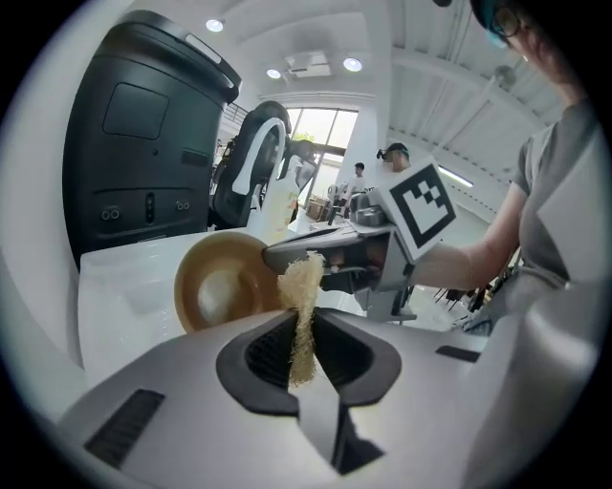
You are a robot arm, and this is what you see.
[INFO] the point at x=347, y=357 camera range: 6.7 cm
[INFO] the point at x=179, y=251 camera range: 27.6 cm
[INFO] the point at x=225, y=132 camera range: 381.0 cm
[INFO] the point at x=298, y=254 camera range: 13.2 cm
[INFO] the point at x=278, y=109 camera range: 64.5 cm
